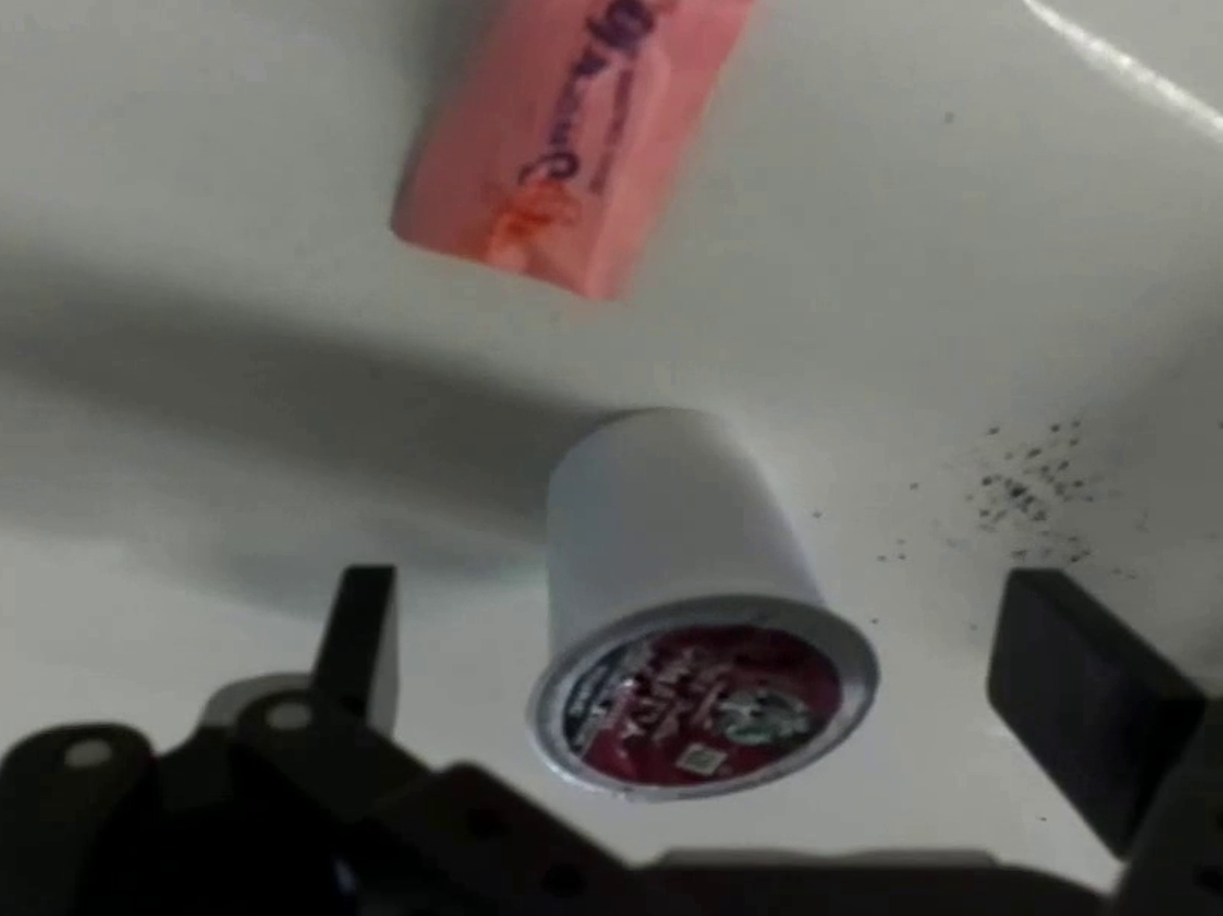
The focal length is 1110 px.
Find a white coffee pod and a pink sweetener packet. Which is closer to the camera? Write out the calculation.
White coffee pod: at (669, 511), depth: about 16.0 cm
Pink sweetener packet: at (581, 122), depth: about 13.2 cm
Compare the depths: 13.2 < 16.0
Closer: pink sweetener packet
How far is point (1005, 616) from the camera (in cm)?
15.8
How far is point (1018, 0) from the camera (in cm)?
13.4
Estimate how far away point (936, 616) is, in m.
0.22
